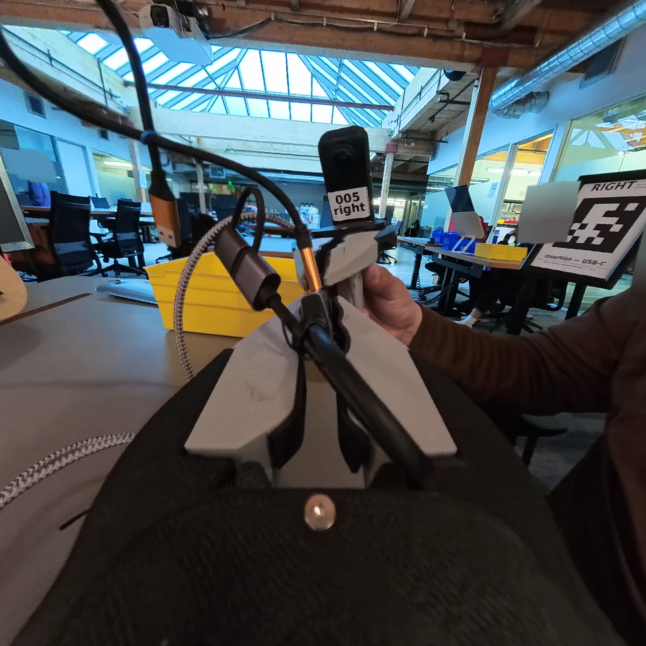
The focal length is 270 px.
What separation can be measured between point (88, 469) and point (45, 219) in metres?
3.726

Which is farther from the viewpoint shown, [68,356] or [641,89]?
[641,89]

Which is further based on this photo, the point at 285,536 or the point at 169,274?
the point at 169,274

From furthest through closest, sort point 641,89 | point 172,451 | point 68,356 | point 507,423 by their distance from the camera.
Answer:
point 641,89 > point 507,423 > point 68,356 > point 172,451

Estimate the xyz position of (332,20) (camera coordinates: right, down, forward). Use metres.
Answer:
(0.110, -3.602, 3.222)

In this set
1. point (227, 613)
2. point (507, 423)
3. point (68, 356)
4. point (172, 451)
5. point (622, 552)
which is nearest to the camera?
point (227, 613)

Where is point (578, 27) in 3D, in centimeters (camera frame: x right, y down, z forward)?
(302.7, -350.5, 321.0)

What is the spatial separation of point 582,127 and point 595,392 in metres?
5.322

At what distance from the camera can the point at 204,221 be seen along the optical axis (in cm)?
206.7

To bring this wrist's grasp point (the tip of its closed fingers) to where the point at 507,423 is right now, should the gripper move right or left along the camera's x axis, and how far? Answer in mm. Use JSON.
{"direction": "right", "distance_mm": 270}

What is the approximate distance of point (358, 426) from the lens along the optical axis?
0.230 feet

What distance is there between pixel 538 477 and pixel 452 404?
1.519 metres

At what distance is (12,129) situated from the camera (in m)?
4.970

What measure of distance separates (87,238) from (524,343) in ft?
10.869

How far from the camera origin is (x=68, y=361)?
13.47 inches

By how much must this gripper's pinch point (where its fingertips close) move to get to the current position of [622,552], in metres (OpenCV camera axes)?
(0.229, 0.190, 0.054)

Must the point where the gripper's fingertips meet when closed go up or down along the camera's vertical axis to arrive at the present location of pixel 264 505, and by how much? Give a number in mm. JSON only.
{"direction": "down", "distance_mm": 49}

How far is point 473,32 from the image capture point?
3310 mm

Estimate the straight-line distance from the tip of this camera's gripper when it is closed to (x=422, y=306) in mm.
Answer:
203

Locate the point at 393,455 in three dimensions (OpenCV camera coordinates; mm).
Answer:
(17, 31, 64)

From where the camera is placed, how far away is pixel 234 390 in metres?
0.079

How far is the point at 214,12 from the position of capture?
3220 mm

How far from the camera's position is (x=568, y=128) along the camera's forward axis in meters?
3.743

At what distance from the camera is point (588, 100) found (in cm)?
347.0

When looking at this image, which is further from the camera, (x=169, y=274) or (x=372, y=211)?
(x=169, y=274)

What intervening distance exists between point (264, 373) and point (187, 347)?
361 millimetres

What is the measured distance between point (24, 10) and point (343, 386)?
19.282ft
